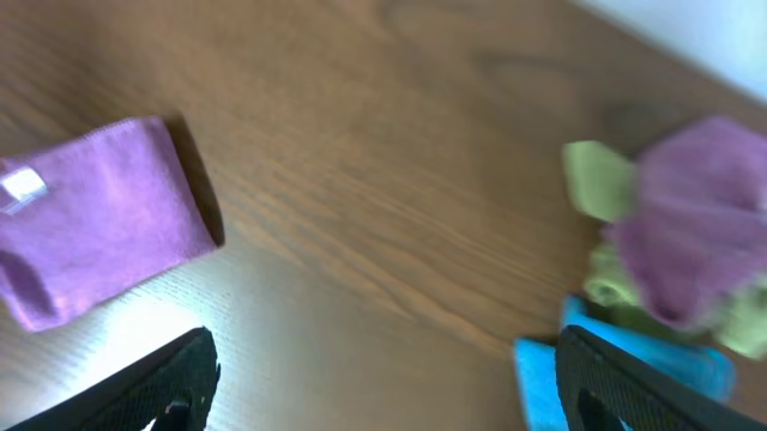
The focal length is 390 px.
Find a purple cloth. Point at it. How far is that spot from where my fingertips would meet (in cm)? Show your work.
Where the fingertips would meet: at (379, 356), depth ≈ 9.5 cm
Purple cloth: at (110, 229), depth ≈ 29.3 cm
Forward = object depth - fingertip depth = 29.3 - 9.5 = 19.8 cm
Right of the fingertips ≈ -20.4 cm
Down from the fingertips ≈ -2.3 cm
Total distance = √(forward² + right² + down²) = √(19.8² + (-20.4)² + (-2.3)²) = 28.5 cm
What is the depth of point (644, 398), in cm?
6.4
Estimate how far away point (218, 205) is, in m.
0.33
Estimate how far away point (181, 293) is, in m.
0.33
